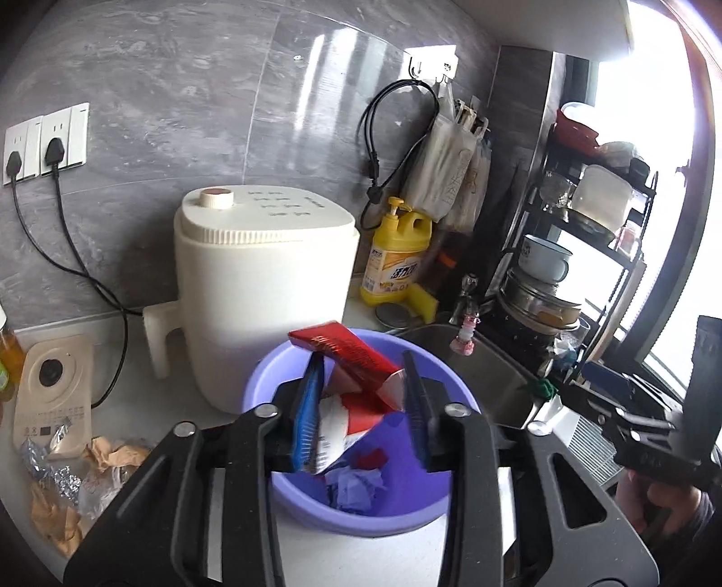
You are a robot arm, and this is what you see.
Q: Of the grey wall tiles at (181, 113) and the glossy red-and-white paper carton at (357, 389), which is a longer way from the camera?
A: Farther: the grey wall tiles
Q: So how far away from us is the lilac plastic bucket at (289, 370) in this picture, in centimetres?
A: Somewhere near 23.4 cm.
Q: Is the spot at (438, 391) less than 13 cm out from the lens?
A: yep
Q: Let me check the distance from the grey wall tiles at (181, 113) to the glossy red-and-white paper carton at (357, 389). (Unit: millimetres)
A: Around 407 mm, point to point.
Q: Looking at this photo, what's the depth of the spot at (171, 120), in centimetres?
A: Its depth is about 26.2 cm.
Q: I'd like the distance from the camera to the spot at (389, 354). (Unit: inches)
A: Its depth is about 11.0 in.
